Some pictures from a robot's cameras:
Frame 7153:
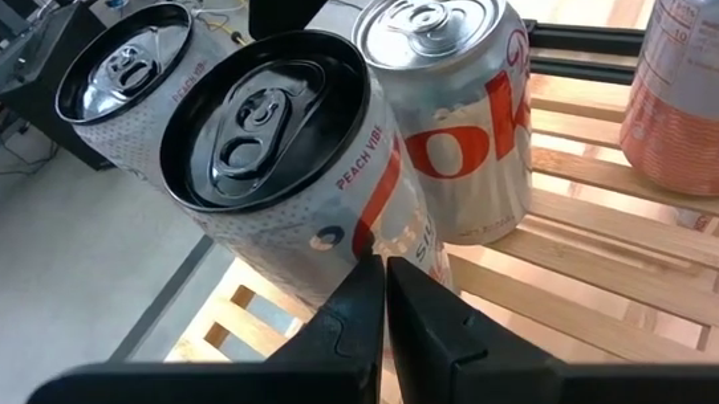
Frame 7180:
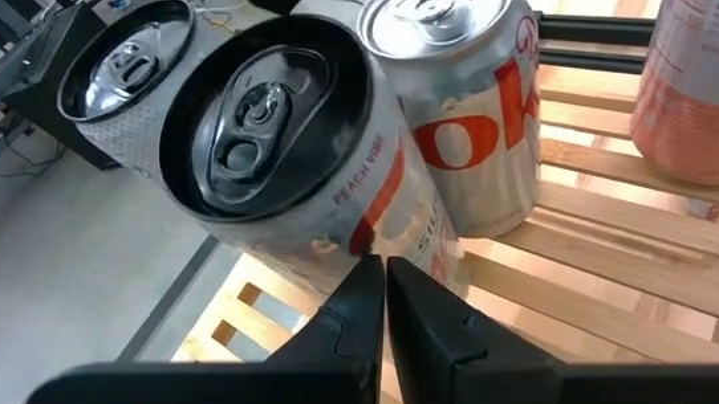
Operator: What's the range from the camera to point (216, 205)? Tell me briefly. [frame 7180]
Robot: Estimated at 3.9 in.
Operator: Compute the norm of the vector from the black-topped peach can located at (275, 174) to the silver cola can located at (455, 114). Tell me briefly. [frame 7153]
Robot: About 2.8 in, straight-line.
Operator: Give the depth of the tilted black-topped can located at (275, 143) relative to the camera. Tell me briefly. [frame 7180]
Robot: The camera is 3.9 in from the tilted black-topped can located at (275, 143).
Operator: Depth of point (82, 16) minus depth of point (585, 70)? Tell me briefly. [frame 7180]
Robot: Roughly 67.3 in farther from the camera.
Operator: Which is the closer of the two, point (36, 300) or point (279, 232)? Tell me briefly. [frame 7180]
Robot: Point (279, 232).
